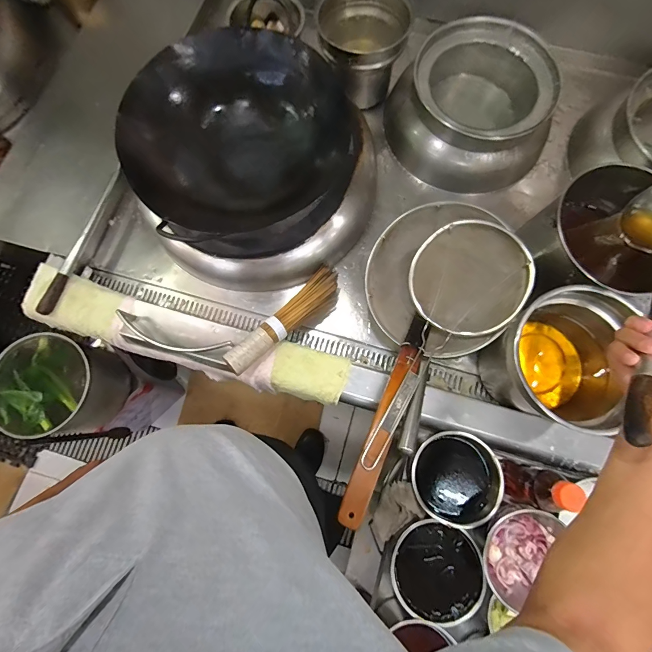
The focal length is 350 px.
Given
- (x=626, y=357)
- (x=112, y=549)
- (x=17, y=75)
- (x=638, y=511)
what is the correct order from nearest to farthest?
(x=112, y=549) → (x=638, y=511) → (x=626, y=357) → (x=17, y=75)

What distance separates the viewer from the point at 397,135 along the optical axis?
0.863 m

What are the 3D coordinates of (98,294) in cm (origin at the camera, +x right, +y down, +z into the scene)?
(-48.3, -6.7, 74.6)

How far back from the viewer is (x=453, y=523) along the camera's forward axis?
60.0 centimetres

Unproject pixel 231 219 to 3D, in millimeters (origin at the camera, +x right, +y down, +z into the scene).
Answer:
(-172, -195, 642)

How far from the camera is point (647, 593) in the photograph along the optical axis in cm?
29.8

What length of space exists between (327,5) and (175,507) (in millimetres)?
986

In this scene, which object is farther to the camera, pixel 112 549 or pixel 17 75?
pixel 17 75

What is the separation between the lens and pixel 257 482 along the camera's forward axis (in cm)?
37.6

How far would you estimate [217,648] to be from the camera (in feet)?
0.646

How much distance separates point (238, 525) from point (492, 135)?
904 millimetres

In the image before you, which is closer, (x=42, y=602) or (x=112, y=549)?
(x=42, y=602)

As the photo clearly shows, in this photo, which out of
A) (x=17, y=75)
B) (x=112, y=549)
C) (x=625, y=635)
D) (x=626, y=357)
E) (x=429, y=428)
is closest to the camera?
(x=112, y=549)

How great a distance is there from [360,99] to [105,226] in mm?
695

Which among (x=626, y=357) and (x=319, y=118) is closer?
(x=626, y=357)

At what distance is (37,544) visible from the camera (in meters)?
0.242

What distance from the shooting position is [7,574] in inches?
8.50

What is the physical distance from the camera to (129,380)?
1086 millimetres

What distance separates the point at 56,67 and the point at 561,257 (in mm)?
1279

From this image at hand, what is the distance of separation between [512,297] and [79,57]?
1175mm

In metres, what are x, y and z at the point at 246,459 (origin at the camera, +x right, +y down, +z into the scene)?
(-0.094, 0.157, 0.412)

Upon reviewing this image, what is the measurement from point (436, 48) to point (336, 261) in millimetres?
529

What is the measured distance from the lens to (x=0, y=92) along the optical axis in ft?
2.872
